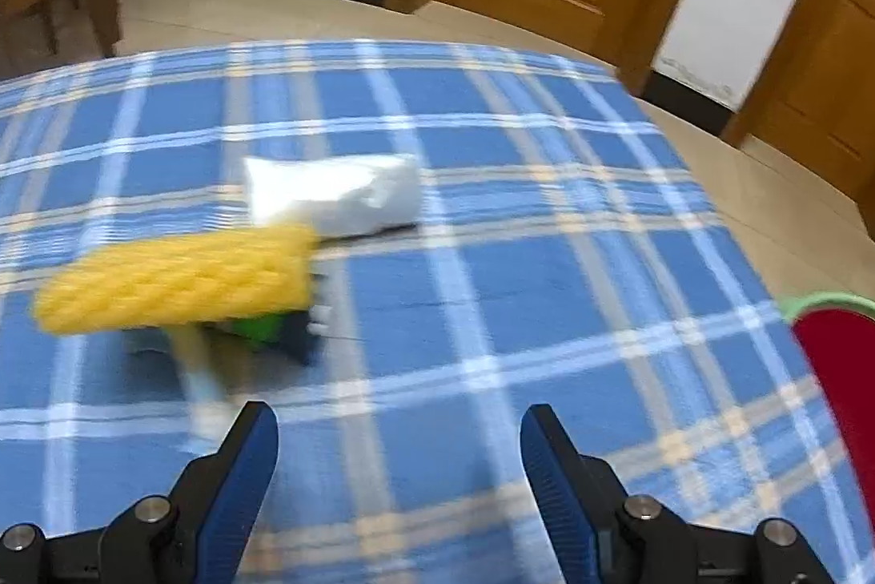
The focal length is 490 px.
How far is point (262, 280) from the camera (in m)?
0.110
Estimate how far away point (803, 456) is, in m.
0.161
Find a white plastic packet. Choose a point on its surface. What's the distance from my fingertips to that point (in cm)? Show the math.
Where the fingertips would meet: at (404, 413), depth ≈ 13.1 cm
White plastic packet: at (341, 194), depth ≈ 18.4 cm
Ahead = object depth − fingertip depth = 18.4 − 13.1 = 5.3 cm
Right of the fingertips ≈ -2.4 cm
Down from the fingertips ≈ -6.9 cm
Distance = √(ahead² + right² + down²) = √(5.3² + (-2.4)² + (-6.9)²) = 9.0 cm
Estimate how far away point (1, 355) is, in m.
0.145
